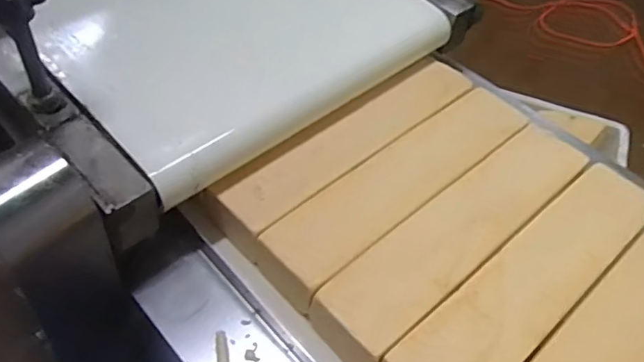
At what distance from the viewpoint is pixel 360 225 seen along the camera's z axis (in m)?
0.527

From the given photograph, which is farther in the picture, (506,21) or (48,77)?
(506,21)

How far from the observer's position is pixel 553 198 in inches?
22.93

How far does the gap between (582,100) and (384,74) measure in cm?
213.9

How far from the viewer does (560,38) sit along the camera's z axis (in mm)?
2551

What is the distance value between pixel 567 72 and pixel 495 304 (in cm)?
232.3

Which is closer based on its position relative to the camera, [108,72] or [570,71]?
[108,72]

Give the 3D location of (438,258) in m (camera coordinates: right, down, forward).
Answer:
(0.107, 0.072, 0.516)

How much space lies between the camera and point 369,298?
47.8 cm

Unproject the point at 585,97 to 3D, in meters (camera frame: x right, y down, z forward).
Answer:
(1.139, -0.361, 2.505)

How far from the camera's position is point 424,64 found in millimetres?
689

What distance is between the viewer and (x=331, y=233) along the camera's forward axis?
1.687 feet

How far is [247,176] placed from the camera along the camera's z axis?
541 millimetres

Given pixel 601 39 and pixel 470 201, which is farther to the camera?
pixel 601 39

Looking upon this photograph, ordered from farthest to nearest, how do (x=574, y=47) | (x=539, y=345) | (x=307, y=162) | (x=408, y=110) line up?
(x=574, y=47)
(x=408, y=110)
(x=307, y=162)
(x=539, y=345)

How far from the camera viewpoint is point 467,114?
651 mm

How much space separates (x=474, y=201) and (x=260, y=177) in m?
0.219

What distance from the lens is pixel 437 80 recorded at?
673 mm

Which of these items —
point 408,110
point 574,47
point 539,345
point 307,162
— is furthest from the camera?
point 574,47

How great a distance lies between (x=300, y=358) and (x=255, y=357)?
0.040 meters

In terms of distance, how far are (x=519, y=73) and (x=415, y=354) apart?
244.6 cm

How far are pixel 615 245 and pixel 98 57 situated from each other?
553 mm

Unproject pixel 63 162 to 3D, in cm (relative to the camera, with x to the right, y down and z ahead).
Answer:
(-20.0, -1.5, 40.9)
